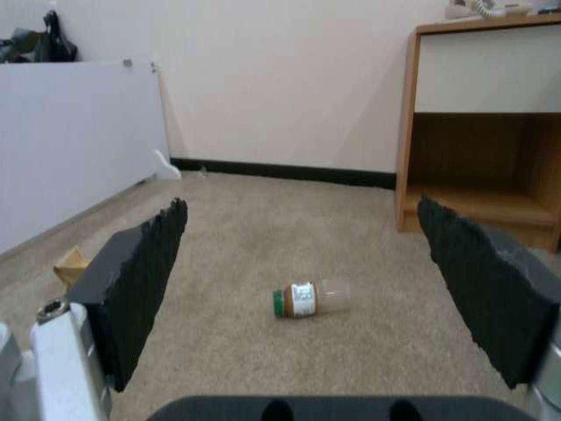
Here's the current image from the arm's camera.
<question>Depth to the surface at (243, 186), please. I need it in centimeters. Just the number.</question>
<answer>123.3</answer>
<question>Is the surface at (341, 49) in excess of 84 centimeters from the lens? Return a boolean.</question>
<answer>True</answer>
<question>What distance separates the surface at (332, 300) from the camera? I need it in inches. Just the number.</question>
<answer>23.5</answer>
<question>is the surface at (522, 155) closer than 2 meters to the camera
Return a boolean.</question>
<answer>True</answer>
